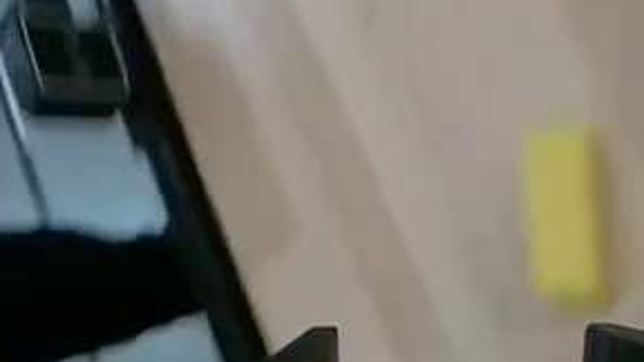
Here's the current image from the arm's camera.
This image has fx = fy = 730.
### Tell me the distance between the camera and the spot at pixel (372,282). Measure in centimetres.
27.1

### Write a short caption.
A blurry view from above a gripper shows a yellow block on a pale wooden surface.

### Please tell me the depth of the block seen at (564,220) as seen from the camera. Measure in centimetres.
21.1

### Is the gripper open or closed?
The gripper is open, with its two dark fingertips apart.

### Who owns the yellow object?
Can't tell from the photo.

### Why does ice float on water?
Ice floats because it is less dense than liquid water.

